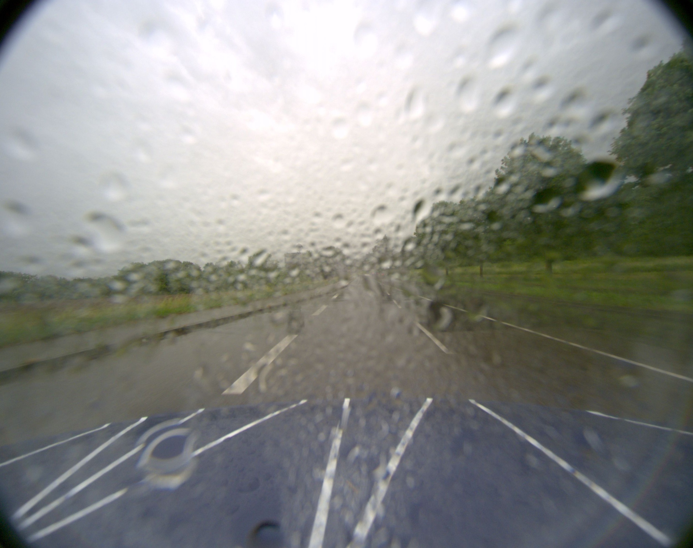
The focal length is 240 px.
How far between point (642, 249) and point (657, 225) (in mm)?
5066

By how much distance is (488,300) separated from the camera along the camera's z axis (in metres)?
16.2

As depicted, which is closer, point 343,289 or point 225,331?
point 225,331

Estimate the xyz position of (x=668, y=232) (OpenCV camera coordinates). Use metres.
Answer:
(58.57, -8.09, 44.41)

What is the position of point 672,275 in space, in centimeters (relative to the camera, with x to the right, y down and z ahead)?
(2396, -8, 1797)

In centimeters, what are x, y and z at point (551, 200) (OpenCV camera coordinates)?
(1417, -527, 1693)

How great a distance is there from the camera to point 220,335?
7.19 metres

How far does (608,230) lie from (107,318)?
26.4 metres

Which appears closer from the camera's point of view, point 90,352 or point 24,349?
point 90,352

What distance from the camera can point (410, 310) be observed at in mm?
10375

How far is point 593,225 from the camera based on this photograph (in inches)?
644

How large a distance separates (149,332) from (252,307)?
161 inches

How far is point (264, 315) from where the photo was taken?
10716 millimetres

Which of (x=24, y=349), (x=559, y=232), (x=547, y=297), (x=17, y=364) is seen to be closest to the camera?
(x=17, y=364)

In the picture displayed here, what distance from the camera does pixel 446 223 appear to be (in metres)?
34.5

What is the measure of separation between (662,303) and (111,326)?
17760mm

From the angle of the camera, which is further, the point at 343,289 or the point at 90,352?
the point at 343,289

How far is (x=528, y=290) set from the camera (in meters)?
13.5

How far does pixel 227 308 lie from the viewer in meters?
11.5

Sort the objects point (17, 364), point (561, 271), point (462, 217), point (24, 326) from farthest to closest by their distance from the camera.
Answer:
point (561, 271) > point (462, 217) > point (24, 326) > point (17, 364)

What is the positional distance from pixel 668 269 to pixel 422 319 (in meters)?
30.1

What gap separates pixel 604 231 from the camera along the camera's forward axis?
15.6 m

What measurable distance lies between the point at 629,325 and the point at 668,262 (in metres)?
25.0
